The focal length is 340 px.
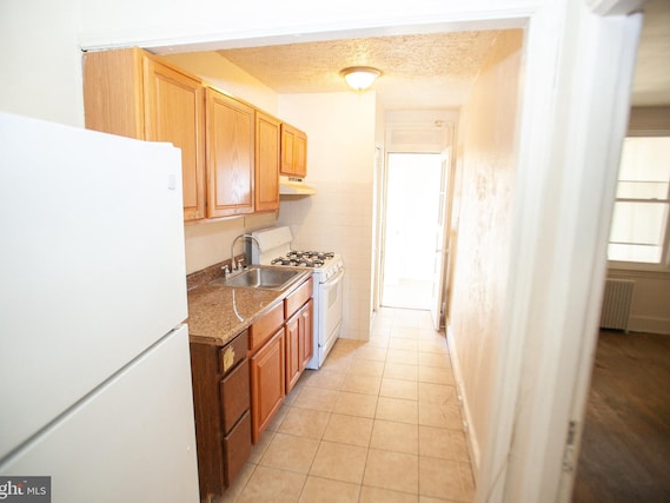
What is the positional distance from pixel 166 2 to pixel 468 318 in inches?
102

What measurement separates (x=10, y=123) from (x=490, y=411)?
1.59 m

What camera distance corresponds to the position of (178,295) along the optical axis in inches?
46.7

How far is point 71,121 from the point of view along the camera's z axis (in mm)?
1475

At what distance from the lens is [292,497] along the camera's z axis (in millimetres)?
1838

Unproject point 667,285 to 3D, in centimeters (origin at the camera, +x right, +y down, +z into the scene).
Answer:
(392, 40, 387)

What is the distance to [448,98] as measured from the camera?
11.6 feet

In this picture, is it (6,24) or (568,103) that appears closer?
(568,103)

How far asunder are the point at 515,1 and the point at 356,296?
2999 mm

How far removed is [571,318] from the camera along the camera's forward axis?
920 millimetres

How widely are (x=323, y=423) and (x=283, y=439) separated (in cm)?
31

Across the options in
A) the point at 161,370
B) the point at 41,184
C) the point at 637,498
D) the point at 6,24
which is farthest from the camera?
the point at 637,498

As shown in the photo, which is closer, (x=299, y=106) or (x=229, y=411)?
(x=229, y=411)

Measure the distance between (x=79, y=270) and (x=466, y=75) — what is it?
309cm

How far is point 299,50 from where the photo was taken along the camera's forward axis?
238 cm

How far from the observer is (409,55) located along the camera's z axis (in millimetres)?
2452

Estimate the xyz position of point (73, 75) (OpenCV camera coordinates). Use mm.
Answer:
(-1090, -733, 1458)

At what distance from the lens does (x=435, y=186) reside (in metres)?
5.94

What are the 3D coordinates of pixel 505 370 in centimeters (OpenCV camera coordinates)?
(60, 42, 117)

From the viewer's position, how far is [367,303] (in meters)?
3.73

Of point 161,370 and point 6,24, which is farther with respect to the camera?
point 6,24

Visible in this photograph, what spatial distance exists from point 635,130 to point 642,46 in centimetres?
203

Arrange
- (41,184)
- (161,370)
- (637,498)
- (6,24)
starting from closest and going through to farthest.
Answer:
(41,184) < (161,370) < (6,24) < (637,498)
